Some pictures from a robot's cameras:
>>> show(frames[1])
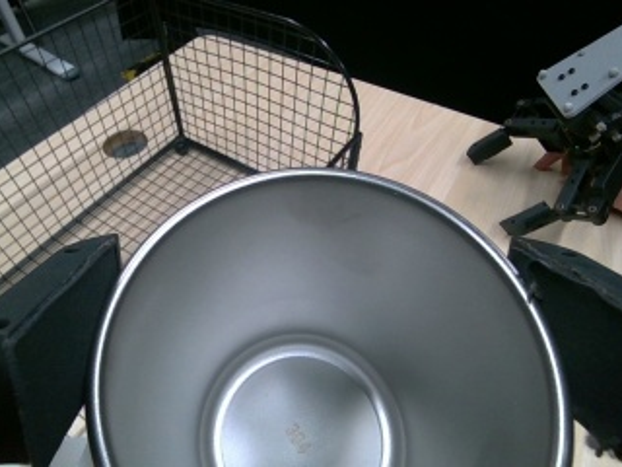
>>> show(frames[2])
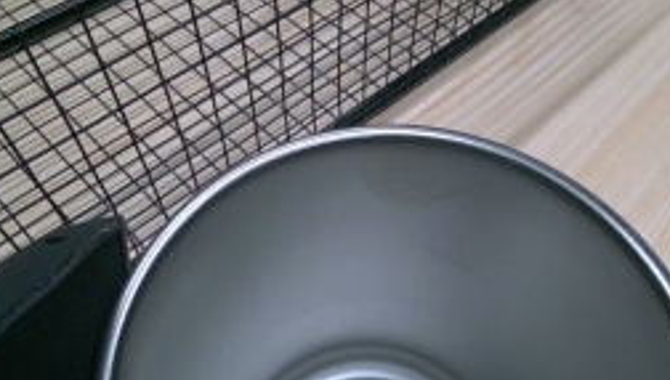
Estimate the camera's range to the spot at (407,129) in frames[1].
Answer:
49.3 centimeters.
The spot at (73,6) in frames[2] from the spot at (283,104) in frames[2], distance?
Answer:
12.4 centimeters.
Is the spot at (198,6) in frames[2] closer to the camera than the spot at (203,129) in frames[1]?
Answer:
Yes.
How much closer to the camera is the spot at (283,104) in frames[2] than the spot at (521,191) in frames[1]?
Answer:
19.3 centimeters.
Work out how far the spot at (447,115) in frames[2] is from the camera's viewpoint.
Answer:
24.7 centimeters.
